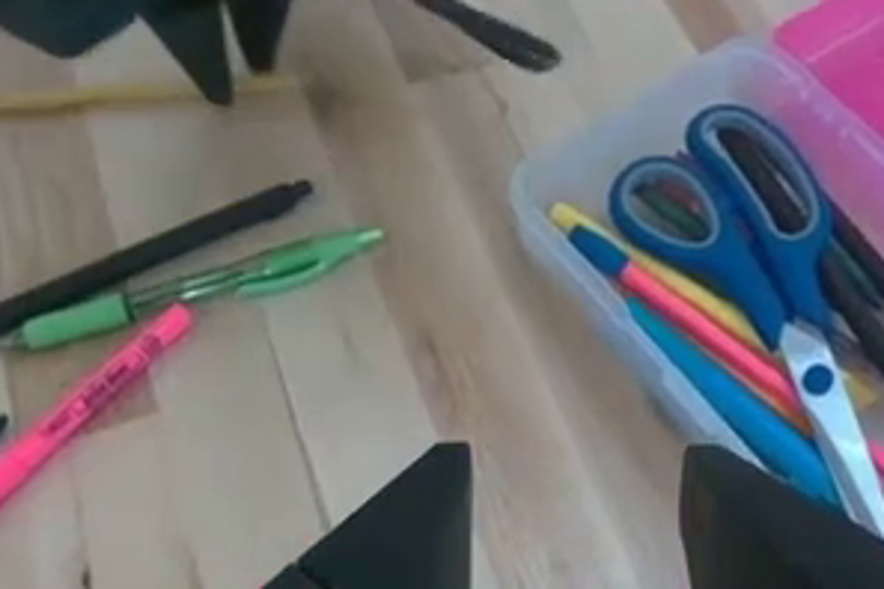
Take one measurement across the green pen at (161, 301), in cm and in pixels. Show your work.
True size ≈ 13.6 cm
Opposite edges: (12, 344), (381, 238)
Size in the image = sqrt((381 - 12)^2 + (344 - 238)^2) = 384 px
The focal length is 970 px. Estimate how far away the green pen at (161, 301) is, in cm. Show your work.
Distance from the camera = focal length * true size / size in the image = 970 * 13.6 / 384 = 34.4 cm
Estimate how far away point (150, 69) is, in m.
0.408
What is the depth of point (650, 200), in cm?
37.1
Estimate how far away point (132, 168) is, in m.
0.382
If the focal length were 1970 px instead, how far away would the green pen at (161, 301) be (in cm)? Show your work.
Distance from the camera = focal length * true size / size in the image = 1970 * 13.6 / 384 = 69.8 cm
